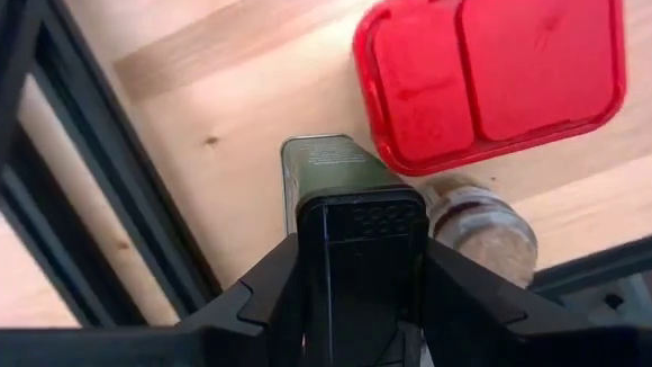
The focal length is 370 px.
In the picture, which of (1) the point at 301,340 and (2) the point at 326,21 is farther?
(2) the point at 326,21

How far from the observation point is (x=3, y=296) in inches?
8.69

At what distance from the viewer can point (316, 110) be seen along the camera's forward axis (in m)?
0.180

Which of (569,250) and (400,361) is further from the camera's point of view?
(569,250)

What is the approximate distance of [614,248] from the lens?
193 millimetres

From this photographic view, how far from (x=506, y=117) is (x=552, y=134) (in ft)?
0.047

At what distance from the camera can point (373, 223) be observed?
8.1cm

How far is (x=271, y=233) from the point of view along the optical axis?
20.1cm

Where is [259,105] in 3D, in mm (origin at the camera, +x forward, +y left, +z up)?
(181, 33, 39)

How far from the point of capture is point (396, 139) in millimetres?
103

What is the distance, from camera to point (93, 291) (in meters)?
0.197

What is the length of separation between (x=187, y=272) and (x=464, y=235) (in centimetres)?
14.1

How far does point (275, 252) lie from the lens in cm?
8.9

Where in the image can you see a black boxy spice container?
[359,233]

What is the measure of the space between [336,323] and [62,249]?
0.176 metres

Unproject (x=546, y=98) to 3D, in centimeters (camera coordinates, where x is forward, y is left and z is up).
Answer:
(9.7, -5.9, 2.3)

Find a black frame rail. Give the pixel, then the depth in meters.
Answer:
(127, 184), 0.176 meters

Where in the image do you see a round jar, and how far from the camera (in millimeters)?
(485, 230), 132 millimeters

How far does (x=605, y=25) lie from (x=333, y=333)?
0.102 metres

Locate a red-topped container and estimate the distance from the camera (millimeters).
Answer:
(487, 71), 96 millimeters
